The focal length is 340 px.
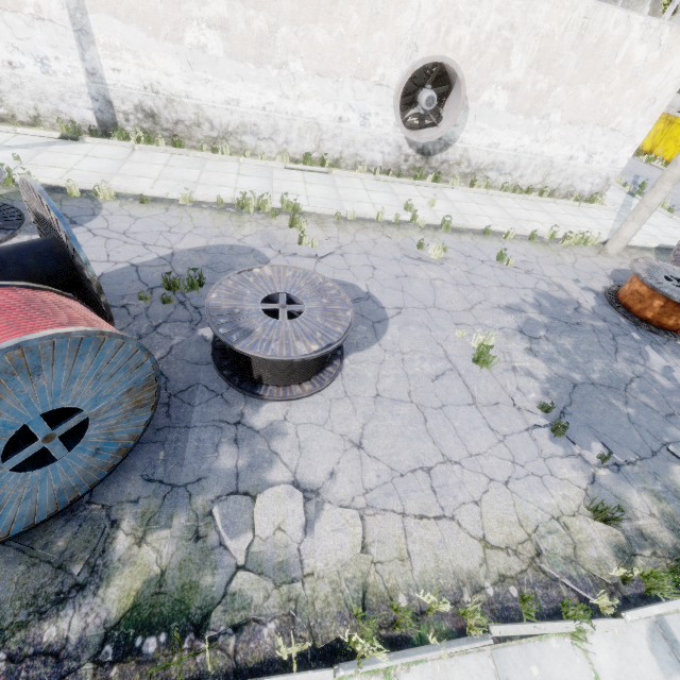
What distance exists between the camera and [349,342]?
5.84 metres

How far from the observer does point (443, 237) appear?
948 cm

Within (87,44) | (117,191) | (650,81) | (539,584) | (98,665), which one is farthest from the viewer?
(650,81)

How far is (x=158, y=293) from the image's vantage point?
5906 millimetres

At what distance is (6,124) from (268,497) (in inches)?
529

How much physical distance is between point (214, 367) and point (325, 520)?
262cm

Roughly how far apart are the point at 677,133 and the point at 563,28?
72.5 ft

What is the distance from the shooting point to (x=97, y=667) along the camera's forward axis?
271 centimetres

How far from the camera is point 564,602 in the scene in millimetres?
3525

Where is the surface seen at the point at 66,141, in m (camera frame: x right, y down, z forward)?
(-7.85, -5.68, 9.75)

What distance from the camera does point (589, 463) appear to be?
4.91 m

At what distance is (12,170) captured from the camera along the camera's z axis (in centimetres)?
802

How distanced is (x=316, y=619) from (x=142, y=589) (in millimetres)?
1604

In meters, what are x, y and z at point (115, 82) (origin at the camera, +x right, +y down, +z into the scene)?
(-6.35, -7.28, 9.61)

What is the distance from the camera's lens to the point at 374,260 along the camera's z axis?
7.95 metres

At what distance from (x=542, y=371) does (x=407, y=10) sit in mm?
10362

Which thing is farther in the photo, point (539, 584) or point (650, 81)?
point (650, 81)

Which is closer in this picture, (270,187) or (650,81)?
(270,187)

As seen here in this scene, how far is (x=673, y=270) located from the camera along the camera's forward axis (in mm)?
8320

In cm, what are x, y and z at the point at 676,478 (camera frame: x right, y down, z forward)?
(493, 203, 498)

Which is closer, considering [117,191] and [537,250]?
[117,191]

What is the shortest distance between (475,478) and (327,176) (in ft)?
33.5

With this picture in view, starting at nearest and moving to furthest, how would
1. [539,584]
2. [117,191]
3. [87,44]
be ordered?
[539,584], [117,191], [87,44]
